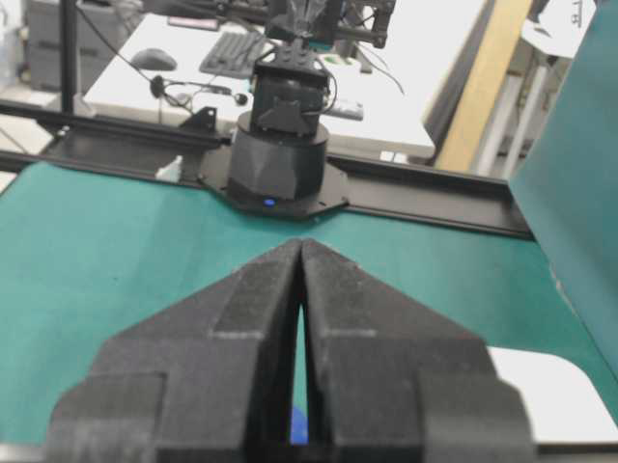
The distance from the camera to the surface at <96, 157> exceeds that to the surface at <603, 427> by 12 inches.
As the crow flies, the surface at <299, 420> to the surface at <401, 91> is 44 inches.
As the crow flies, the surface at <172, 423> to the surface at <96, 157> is 32 inches.
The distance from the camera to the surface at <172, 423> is 3 inches.
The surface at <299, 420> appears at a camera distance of 19 inches.
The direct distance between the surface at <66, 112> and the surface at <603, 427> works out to 31 inches.
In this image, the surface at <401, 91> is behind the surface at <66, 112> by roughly 21 inches.
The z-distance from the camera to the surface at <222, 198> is 30 inches.
